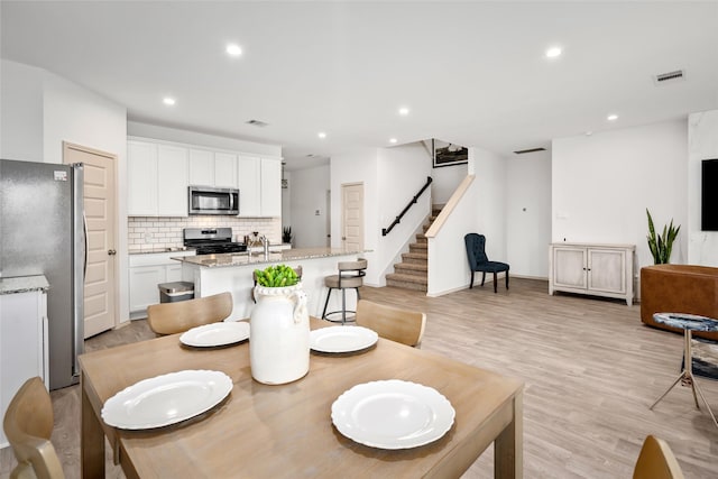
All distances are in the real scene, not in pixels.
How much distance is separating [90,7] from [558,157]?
6905mm

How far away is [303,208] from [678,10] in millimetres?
8340

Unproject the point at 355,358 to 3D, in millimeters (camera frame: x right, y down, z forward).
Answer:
(-15, 457, 1372)

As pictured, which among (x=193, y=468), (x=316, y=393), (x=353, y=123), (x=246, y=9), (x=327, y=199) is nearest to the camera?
(x=193, y=468)

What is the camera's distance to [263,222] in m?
6.93

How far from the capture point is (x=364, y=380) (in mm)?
1174

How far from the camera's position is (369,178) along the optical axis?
292 inches

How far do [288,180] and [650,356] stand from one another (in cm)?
892

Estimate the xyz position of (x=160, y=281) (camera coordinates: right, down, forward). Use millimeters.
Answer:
(-2794, 586, 5035)

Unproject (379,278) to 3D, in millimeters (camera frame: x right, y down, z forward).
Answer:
(427, 807, 7336)

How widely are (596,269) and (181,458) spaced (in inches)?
262

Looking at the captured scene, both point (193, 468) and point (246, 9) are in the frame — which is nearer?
point (193, 468)

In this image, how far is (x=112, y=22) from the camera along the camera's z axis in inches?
108

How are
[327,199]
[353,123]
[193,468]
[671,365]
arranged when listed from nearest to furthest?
1. [193,468]
2. [671,365]
3. [353,123]
4. [327,199]

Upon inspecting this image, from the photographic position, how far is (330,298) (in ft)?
15.4

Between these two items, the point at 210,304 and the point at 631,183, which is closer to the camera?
the point at 210,304

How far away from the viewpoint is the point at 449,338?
4035 millimetres

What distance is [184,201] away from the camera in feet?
18.3

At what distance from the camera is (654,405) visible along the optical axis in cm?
250

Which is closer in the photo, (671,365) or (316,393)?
(316,393)

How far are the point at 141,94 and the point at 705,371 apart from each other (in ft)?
20.7

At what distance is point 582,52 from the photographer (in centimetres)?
321

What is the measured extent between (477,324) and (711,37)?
3.51 meters
